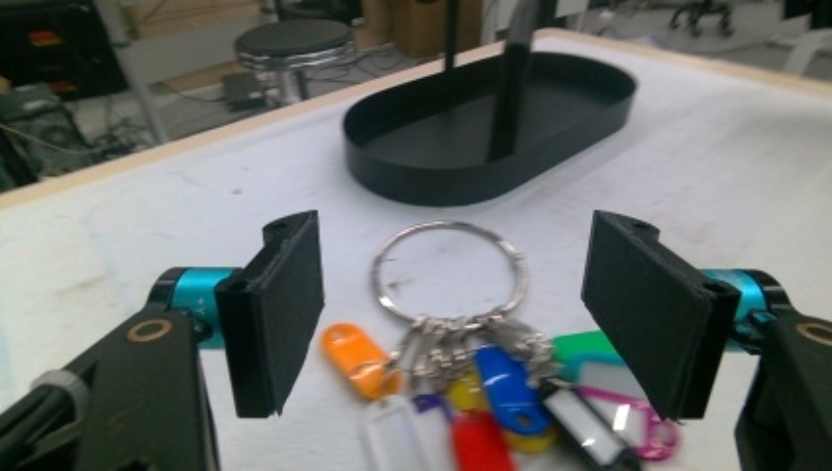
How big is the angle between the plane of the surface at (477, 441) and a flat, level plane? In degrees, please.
3
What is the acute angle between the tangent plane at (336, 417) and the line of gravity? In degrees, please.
90
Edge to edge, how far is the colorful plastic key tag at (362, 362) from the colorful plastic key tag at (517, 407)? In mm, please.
32
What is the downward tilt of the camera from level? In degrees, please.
39
